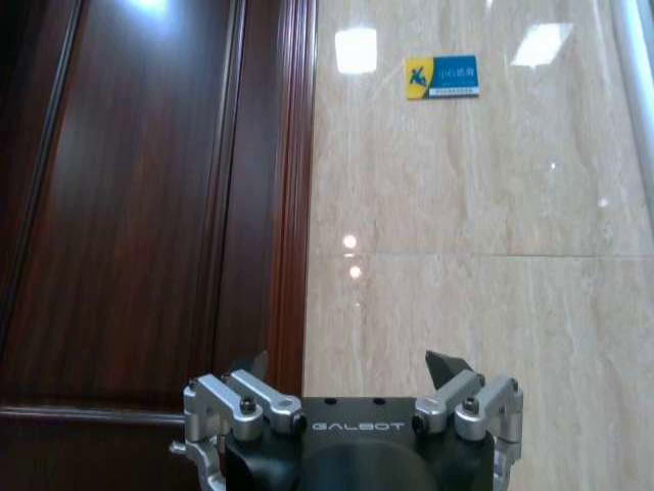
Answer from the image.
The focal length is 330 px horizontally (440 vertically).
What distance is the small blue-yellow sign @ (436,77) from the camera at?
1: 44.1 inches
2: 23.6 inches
2
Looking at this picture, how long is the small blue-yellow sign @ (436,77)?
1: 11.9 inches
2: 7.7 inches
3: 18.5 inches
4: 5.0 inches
4
